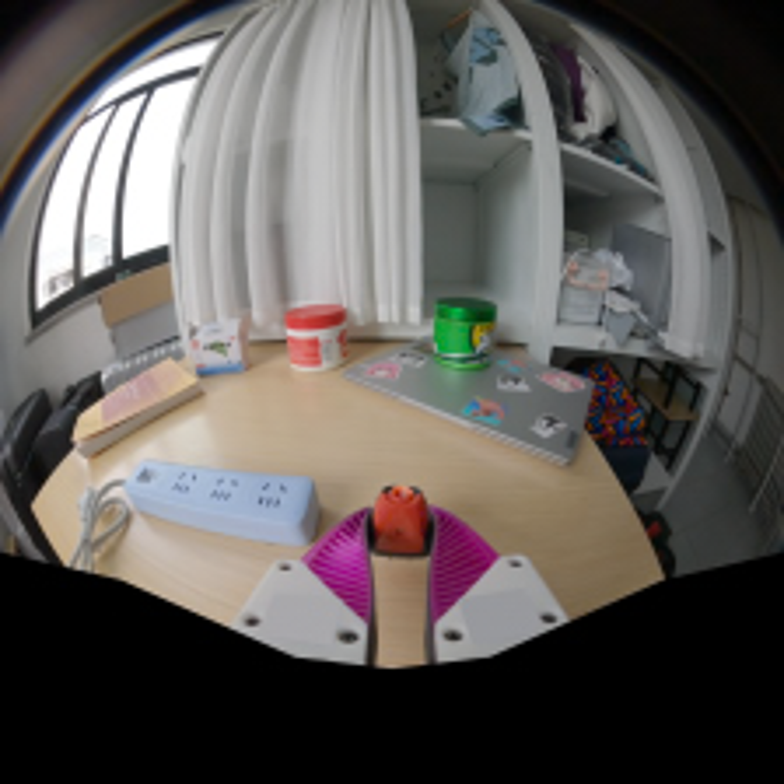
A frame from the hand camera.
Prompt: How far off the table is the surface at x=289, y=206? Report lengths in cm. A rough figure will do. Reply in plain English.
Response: It's 28 cm up.

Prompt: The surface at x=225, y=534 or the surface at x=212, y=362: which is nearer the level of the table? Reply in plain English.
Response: The surface at x=225, y=534 is lower.

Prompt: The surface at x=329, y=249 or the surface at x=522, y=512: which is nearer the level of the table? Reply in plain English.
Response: The surface at x=522, y=512 is lower.

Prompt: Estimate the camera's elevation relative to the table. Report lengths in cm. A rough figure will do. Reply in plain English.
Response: It's 19 cm up.

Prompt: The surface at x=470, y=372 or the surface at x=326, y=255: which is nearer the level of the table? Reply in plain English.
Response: It's the surface at x=470, y=372.

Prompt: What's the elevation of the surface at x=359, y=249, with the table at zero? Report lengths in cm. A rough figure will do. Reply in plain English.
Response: Its height is 18 cm.

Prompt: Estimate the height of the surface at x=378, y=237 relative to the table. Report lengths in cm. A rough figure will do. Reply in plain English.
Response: Its height is 20 cm.

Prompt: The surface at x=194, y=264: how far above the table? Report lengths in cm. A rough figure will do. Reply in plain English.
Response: It's 20 cm up.

